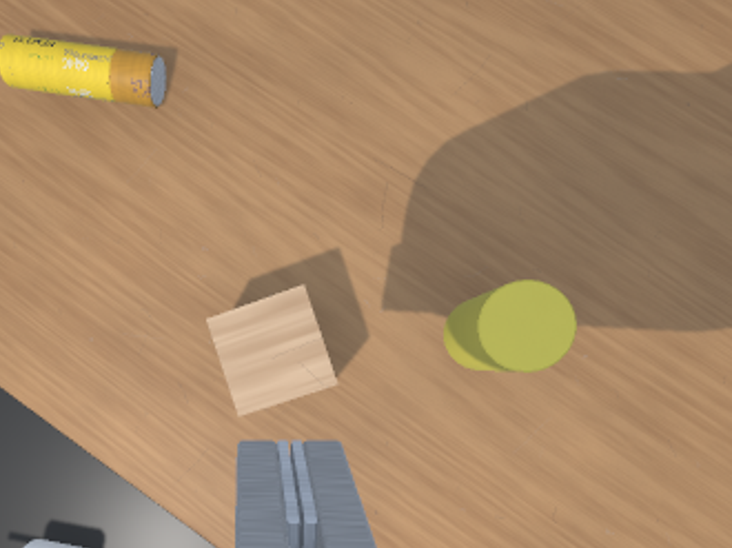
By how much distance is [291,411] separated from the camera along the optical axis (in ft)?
0.760

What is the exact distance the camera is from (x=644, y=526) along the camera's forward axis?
23.8cm

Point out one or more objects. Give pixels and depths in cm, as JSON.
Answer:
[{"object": "cube", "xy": [271, 351], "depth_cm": 19.7}, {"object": "cylinder", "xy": [511, 329], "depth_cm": 19.5}, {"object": "battery", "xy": [83, 69], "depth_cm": 22.7}]

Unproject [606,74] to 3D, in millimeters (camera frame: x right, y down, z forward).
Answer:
(90, -76, 267)

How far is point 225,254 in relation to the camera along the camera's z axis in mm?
240

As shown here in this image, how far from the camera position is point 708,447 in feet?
0.807

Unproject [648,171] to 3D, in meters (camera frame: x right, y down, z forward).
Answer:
(0.106, -0.036, 0.262)

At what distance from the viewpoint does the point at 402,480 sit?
232 millimetres

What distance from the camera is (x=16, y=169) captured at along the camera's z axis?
0.237 meters

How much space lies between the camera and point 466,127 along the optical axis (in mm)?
258

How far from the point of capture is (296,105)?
0.254 m
